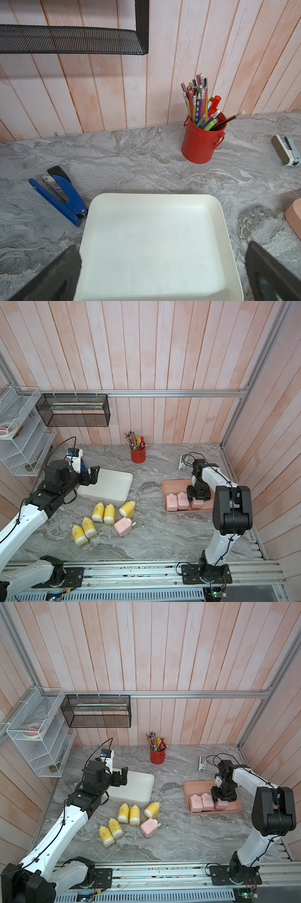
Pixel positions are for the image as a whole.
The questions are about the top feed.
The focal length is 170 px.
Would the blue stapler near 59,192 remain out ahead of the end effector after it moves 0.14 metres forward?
Yes
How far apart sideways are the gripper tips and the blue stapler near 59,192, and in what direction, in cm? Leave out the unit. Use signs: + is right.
-21.8
